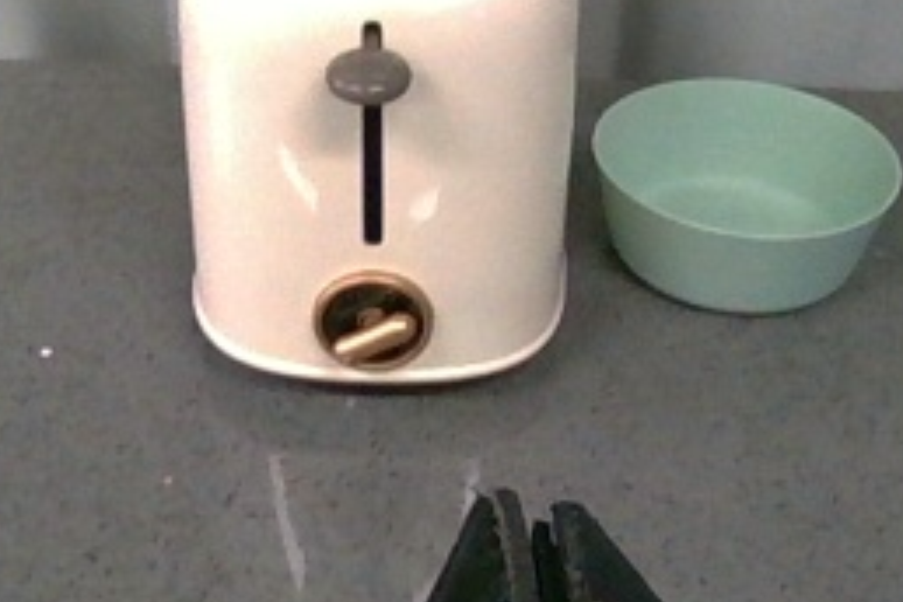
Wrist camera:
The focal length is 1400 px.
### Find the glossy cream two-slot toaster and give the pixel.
[379, 96]

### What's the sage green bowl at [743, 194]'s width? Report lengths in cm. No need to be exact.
11

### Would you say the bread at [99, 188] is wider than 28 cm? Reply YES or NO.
Not in this picture.

